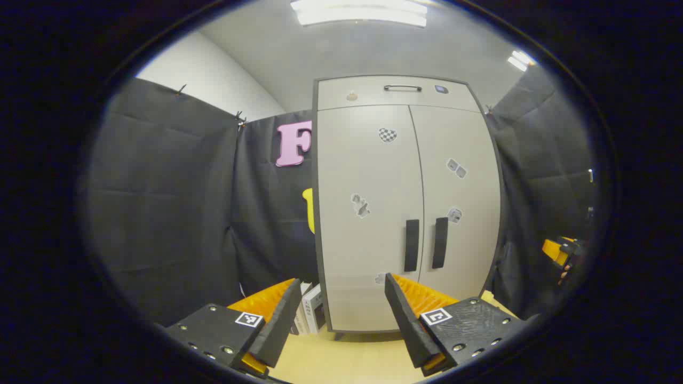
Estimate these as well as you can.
Find the depth of the boxes at pixel <312, 312>.
Answer:
492 millimetres
900 millimetres: is the shoe cabinet at pixel <368, 240> farther than that from the camera? Reply YES or NO.
Answer:
NO
Which is the closer of the two, the surface at <295, 125> or the surface at <328, 139>?
Answer:
The surface at <328, 139>
Is the small stickers at pixel <360, 205> out past 200 millimetres from the camera? Reply YES or NO.
Answer:
YES
